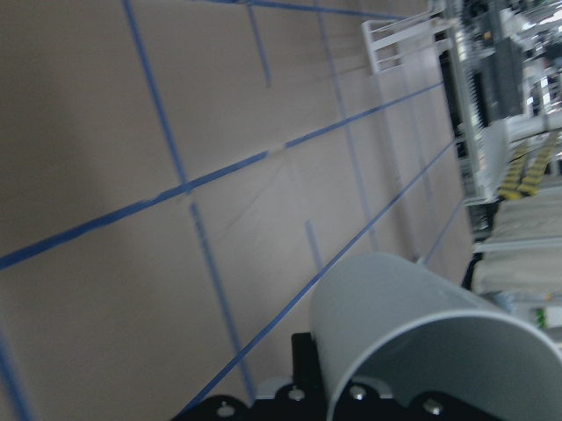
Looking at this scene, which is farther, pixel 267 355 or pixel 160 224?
pixel 267 355

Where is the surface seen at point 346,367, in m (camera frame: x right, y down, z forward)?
(0.017, 0.043, 0.113)

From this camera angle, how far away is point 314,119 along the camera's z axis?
66.8 centimetres

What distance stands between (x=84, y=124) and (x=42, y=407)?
9.98 inches

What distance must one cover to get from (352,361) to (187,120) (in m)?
0.420

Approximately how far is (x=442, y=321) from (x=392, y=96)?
79.0 centimetres

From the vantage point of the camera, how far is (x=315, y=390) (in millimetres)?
116

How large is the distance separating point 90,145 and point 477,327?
0.370 meters

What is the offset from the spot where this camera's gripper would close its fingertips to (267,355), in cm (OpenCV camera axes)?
(-3.4, 13.2, 37.6)

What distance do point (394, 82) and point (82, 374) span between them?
0.808 metres

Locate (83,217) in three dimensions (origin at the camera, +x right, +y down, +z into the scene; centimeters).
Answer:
(-18.7, 0.5, 38.3)

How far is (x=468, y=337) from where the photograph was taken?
0.164 meters

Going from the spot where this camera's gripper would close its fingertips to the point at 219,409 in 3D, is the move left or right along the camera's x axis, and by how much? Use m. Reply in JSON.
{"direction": "left", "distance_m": 0.029}

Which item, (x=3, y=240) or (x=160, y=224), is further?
(x=160, y=224)

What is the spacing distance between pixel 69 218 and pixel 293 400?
0.333 m

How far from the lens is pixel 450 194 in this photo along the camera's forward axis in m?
1.087

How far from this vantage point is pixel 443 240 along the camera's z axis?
3.342ft

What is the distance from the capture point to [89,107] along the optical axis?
397 mm

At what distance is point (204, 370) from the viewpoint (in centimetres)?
46.2

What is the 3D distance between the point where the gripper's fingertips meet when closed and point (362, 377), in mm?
31

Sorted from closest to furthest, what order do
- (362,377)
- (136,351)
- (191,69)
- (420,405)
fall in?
(420,405), (362,377), (136,351), (191,69)

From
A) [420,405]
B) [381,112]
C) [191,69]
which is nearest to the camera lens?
[420,405]

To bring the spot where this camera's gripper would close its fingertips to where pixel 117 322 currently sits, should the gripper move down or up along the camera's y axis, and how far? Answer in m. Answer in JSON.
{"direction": "down", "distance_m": 0.050}

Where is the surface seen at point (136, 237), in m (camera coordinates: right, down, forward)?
(-0.151, 0.026, 0.419)

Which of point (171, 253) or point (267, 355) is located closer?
point (171, 253)

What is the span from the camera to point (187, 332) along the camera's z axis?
45.1 cm

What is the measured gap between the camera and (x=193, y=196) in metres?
0.476
